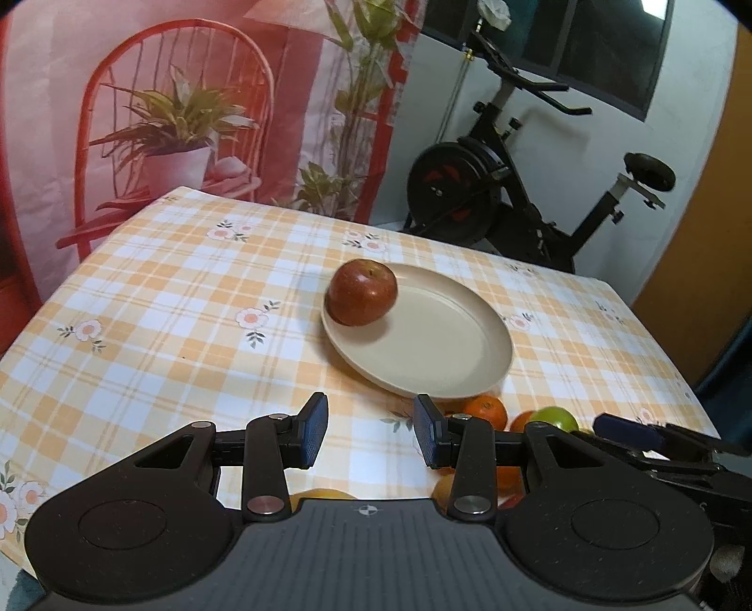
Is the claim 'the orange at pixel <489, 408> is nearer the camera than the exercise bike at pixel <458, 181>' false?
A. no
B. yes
A.
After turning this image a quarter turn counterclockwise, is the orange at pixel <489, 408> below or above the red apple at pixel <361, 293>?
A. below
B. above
B.
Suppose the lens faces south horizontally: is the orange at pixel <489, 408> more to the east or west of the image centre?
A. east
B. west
B.
